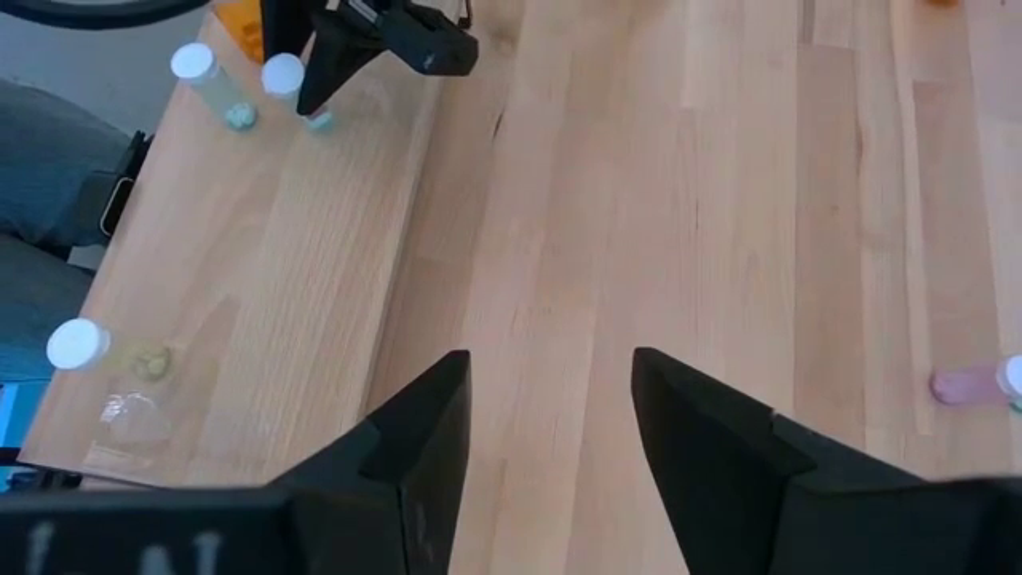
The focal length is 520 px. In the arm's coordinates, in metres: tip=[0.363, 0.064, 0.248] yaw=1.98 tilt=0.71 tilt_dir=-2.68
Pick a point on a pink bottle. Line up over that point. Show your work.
Pink bottle: at (981, 384)
Where the gripper would land: (542, 443)
Offset right in the image ≈ 0.269 m
Offset up in the image ≈ 0.033 m
Image right, in the arm's axes = (cos(yaw), sin(yaw)) = (cos(1.98), sin(1.98)) = (-0.398, 0.917)
Image up, in the arm's axes = (-sin(yaw), cos(yaw)) = (-0.917, -0.398)
Move = offset right * image right + offset up * image up = 0.269 * (-0.398, 0.917) + 0.033 * (-0.917, -0.398) = (-0.137, 0.234) m
New position = tip + move = (0.363, 0.064) + (-0.137, 0.234) = (0.226, 0.298) m
Distance to move = sqrt((-0.137)^2 + 0.234^2) = 0.271 m
Lined up already (within 0.02 m)? 0.271 >= 0.02, so no
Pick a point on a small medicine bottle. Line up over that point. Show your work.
Small medicine bottle: at (197, 69)
Where the gripper would land: (542, 443)
Offset right in the image ≈ -0.213 m
Offset up in the image ≈ 0.213 m
Image right, in the arm's axes = (cos(yaw), sin(yaw)) = (cos(1.98), sin(1.98)) = (-0.398, 0.917)
Image up, in the arm's axes = (-sin(yaw), cos(yaw)) = (-0.917, -0.398)
Move = offset right * image right + offset up * image up = -0.213 * (-0.398, 0.917) + 0.213 * (-0.917, -0.398) = (-0.111, -0.280) m
New position = tip + move = (0.363, 0.064) + (-0.111, -0.280) = (0.252, -0.216) m
Distance to move = sqrt((-0.111)^2 + (-0.280)^2) = 0.301 m
Lined up already (within 0.02 m)? 0.301 >= 0.02, so no
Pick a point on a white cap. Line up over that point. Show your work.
White cap: at (80, 341)
Where the gripper would land: (542, 443)
Offset right in the image ≈ -0.242 m
Offset up in the image ≈ 0.043 m
Image right, in the arm's axes = (cos(yaw), sin(yaw)) = (cos(1.98), sin(1.98)) = (-0.398, 0.917)
Image up, in the arm's axes = (-sin(yaw), cos(yaw)) = (-0.917, -0.398)
Move = offset right * image right + offset up * image up = -0.242 * (-0.398, 0.917) + 0.043 * (-0.917, -0.398) = (0.057, -0.239) m
New position = tip + move = (0.363, 0.064) + (0.057, -0.239) = (0.420, -0.175) m
Distance to move = sqrt(0.057^2 + (-0.239)^2) = 0.246 m
Lined up already (within 0.02 m)? 0.246 >= 0.02, so no
